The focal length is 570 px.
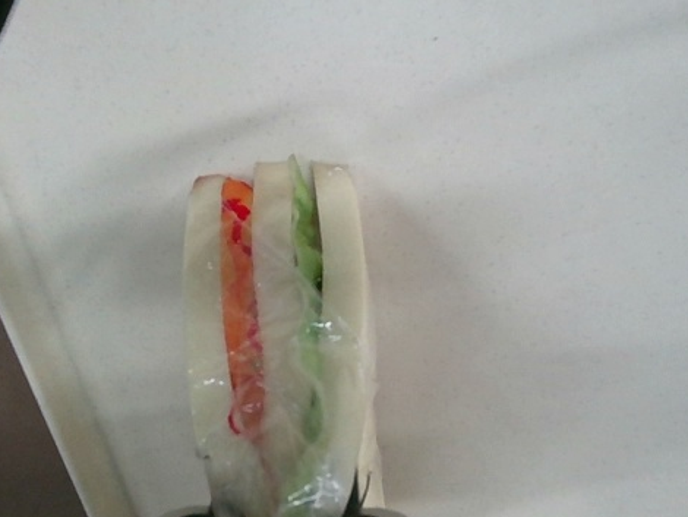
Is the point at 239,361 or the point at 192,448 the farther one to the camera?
the point at 192,448

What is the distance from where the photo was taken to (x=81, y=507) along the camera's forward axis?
0.226 metres

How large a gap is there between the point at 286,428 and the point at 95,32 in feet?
0.433

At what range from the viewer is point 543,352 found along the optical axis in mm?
191

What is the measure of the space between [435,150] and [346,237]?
4.2 cm

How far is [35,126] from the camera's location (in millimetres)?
183

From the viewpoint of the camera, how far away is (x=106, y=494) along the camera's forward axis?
0.710 feet

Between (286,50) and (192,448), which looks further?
(192,448)

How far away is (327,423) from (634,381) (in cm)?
12.3

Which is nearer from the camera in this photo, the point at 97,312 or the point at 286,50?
the point at 286,50

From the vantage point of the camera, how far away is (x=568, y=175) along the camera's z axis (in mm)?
176

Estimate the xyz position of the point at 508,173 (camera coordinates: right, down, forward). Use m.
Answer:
(0.050, -0.026, 0.177)

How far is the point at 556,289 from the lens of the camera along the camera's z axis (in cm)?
18.5

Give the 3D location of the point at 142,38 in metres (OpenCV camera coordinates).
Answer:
(-0.060, -0.065, 0.174)

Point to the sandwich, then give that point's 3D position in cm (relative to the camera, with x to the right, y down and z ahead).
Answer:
(277, 382), at (-1.6, 2.9, 13.2)

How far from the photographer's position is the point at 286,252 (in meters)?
0.157

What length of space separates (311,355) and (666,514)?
16.2 cm

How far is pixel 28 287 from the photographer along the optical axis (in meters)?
0.197
